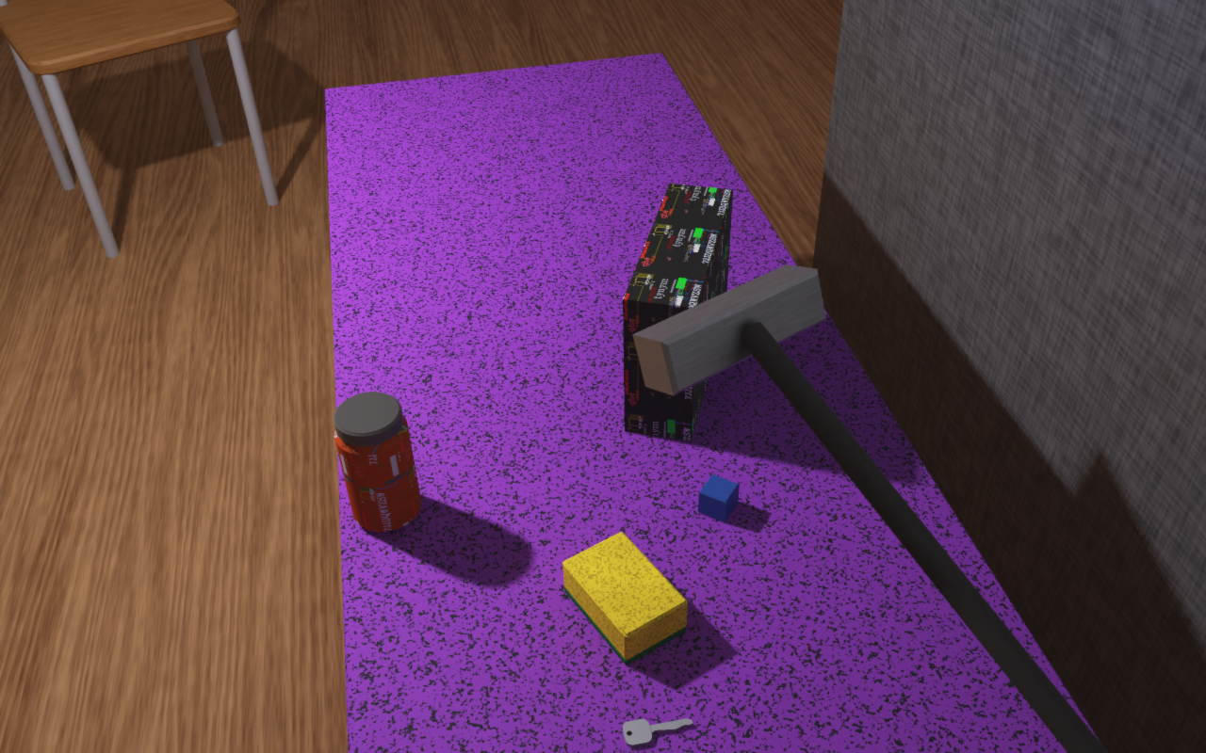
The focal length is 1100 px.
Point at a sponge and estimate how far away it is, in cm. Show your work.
Pixel: (625, 598)
Edge pixels: (587, 549), (665, 643)
Apparent size = √((665 − 587)² + (643 − 549)²) = 122 px
True size ≈ 9.7 cm
Distance from the camera = focal length × true size / apparent size = 1100 × 9.7 / 122 = 87.5 cm
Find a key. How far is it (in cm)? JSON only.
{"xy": [646, 730], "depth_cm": 79.6}
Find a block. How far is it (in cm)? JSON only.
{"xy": [718, 498], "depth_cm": 94.4}
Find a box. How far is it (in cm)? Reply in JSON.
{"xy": [670, 288], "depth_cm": 96.4}
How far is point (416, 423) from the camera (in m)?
1.069
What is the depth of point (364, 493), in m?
0.922
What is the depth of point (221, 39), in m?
3.442
